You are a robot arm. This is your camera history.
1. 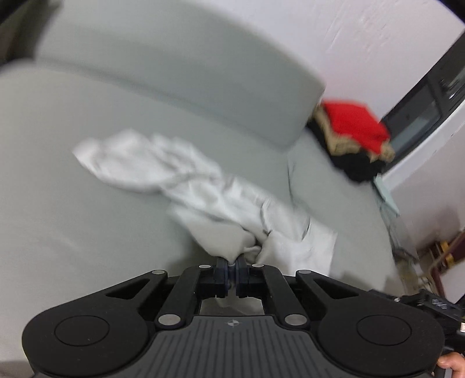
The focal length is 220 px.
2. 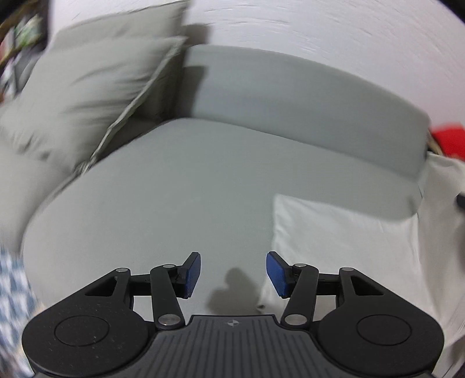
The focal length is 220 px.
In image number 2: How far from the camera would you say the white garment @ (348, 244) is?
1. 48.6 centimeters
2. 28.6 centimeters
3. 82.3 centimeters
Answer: 2
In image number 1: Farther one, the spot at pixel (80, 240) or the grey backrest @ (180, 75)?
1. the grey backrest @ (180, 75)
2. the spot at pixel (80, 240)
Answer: 1
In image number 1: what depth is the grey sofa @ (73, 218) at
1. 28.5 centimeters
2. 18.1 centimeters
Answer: 2
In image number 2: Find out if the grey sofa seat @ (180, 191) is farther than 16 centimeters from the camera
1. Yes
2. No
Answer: 1
